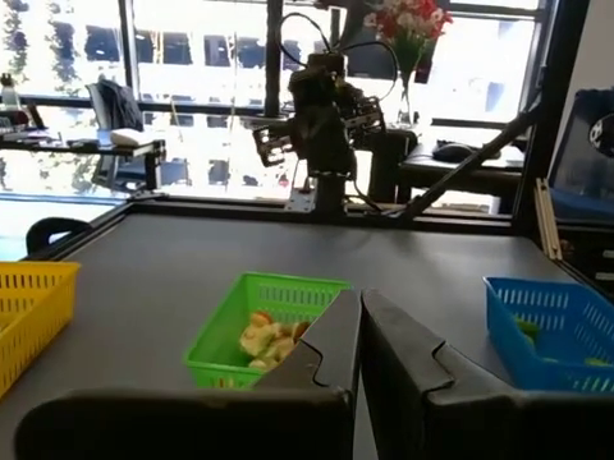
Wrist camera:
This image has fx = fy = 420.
[request] More than 150 cm between the camera and the point at (568, 41)?
[reply] Nope
[request] Camera distance of the point at (155, 161)?
[reply] About 221.5 cm
[request] In this photo, does the point at (462, 106) lie less than 200 cm from the point the shot was taken from?
[reply] Nope
[request] Distance from camera to the point at (319, 274) minus distance to the point at (601, 302): what is it?
[reply] About 16.6 cm
[request] Would the point at (426, 302) be farther from the viewpoint than the point at (371, 313)?
[reply] Yep
[request] How far from the point at (319, 274) is the point at (462, 106)?
[reply] About 331.9 cm
